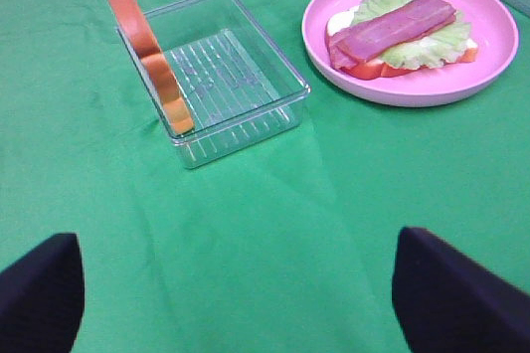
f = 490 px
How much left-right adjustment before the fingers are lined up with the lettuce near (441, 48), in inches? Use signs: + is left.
-8.1
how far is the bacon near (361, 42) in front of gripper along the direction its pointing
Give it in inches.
15.2
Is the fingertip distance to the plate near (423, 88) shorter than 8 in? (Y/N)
N
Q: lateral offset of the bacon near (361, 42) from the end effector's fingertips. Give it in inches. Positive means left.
-5.1
